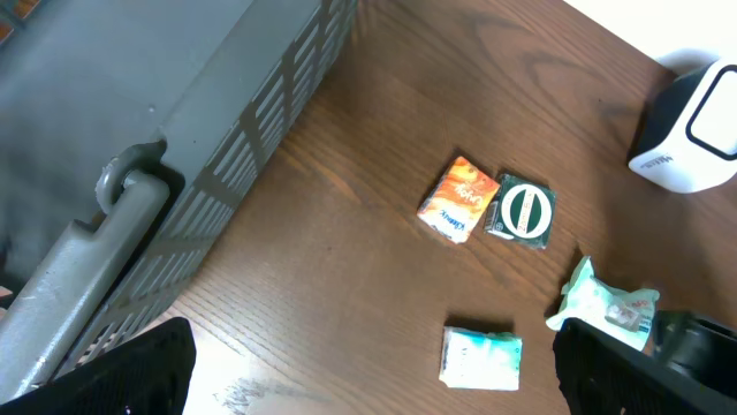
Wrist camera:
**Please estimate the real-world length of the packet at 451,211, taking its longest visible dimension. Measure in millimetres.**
Probably 74 millimetres.

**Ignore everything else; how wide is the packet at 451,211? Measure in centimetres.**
It measures about 5.1 centimetres.

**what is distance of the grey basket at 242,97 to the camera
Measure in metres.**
It's about 0.110 metres away.

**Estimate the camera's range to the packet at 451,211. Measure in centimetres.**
Estimated at 36.7 centimetres.

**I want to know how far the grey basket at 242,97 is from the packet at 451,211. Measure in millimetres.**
About 285 millimetres.

